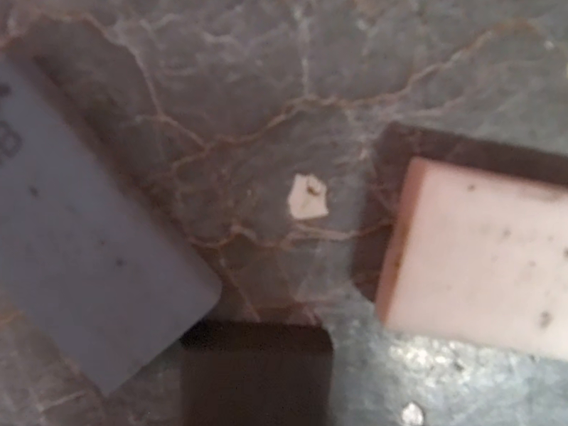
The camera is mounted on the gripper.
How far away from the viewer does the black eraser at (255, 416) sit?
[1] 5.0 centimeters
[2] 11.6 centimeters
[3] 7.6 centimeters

3

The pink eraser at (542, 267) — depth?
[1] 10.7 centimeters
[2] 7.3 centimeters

2

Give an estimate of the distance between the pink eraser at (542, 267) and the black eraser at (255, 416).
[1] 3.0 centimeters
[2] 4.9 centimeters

2

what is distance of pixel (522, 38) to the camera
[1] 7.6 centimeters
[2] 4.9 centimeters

1

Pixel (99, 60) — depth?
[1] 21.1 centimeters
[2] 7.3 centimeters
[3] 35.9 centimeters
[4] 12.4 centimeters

2

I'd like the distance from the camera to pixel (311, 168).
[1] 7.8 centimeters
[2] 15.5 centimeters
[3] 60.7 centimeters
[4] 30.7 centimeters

1

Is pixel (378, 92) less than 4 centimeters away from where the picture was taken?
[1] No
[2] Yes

1

